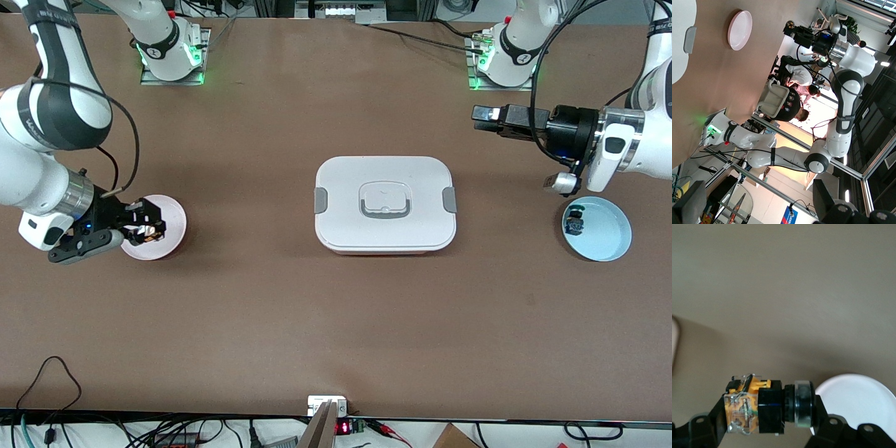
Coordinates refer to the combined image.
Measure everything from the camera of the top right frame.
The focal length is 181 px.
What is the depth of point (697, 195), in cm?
13.4
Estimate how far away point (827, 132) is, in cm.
76.2
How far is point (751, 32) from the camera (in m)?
0.967
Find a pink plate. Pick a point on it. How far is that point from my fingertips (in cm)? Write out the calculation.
Where the fingertips would meet: pixel (760, 182), depth ≈ 16.4 cm
Pink plate: pixel (740, 29), depth ≈ 85.4 cm
Ahead = object depth − fingertip depth = 85.4 − 16.4 = 69.0 cm
Right of the fingertips ≈ -13.8 cm
Down from the fingertips ≈ -46.5 cm
Total distance = √(ahead² + right² + down²) = √(69.0² + (-13.8)² + (-46.5)²) = 84.3 cm
